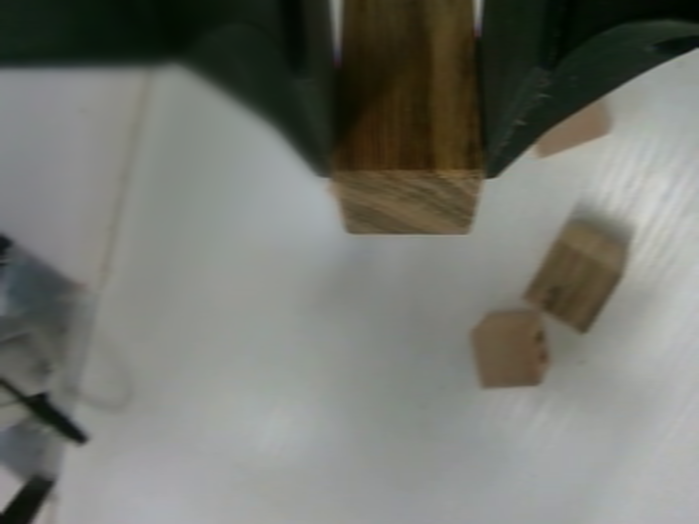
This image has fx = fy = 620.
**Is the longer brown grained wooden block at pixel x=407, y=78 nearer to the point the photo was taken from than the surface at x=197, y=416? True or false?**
true

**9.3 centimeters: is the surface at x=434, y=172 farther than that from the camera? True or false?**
true

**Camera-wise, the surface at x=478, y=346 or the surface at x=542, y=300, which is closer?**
the surface at x=542, y=300

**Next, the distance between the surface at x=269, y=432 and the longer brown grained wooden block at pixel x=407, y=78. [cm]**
approx. 33.1 centimeters

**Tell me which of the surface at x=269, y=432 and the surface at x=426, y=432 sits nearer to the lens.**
the surface at x=426, y=432

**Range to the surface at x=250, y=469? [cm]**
approx. 43.0 centimeters

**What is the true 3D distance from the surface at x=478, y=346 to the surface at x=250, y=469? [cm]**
approx. 20.7 centimeters

